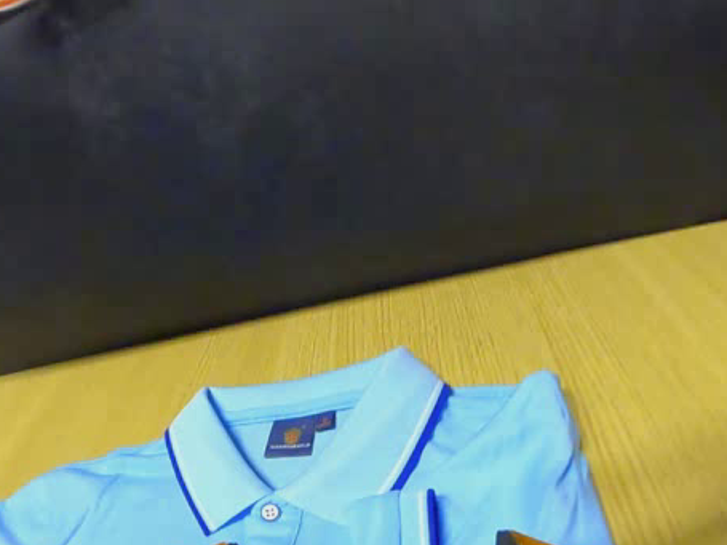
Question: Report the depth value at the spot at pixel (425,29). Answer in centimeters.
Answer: around 28.1 cm

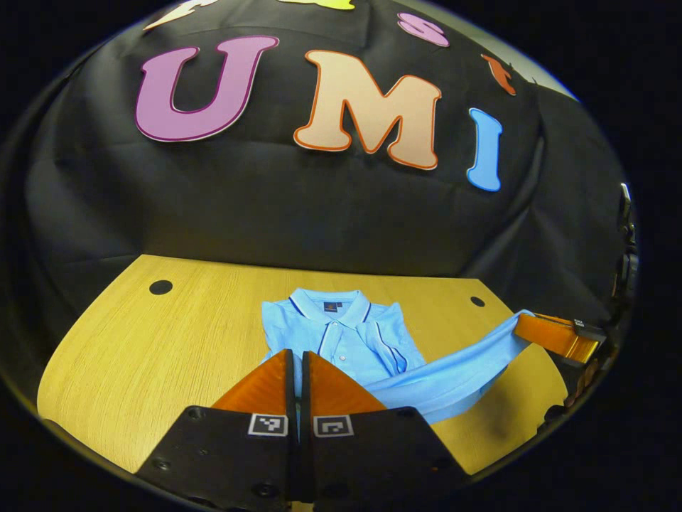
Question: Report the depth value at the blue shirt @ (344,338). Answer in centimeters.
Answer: around 36.1 cm

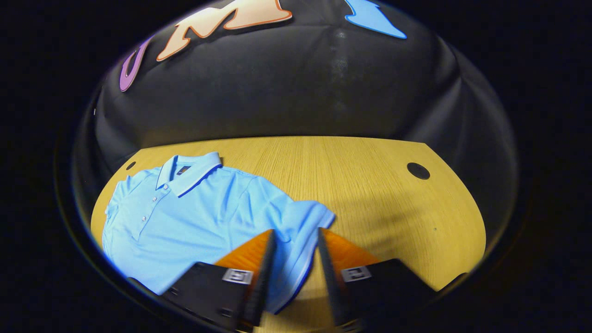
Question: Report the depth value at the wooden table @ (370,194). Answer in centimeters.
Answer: around 18.4 cm

